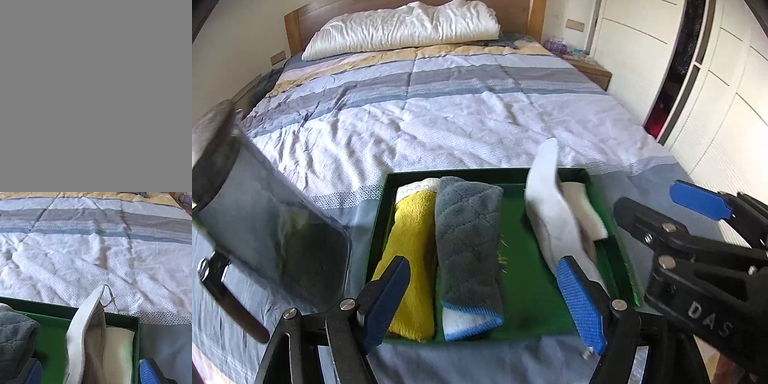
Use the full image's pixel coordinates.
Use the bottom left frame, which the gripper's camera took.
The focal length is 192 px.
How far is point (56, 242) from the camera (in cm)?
50.6
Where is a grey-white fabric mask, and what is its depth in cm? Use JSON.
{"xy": [85, 379], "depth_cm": 22.2}
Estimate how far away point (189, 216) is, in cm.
75.3
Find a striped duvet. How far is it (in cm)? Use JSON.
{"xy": [75, 255], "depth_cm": 45.8}
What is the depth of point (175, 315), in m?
0.341
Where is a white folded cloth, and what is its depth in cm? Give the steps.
Pixel: (120, 357)
Edges: (103, 357), (132, 358)
Apparent size = √((132 − 103)² + (358 − 357)²) = 29 px
Physical size ≈ 4.2 cm
Depth = focal length × physical size / apparent size = 192 × 4.2 / 29 = 27.8 cm
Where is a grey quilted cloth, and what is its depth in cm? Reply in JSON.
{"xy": [4, 345], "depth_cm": 23.3}
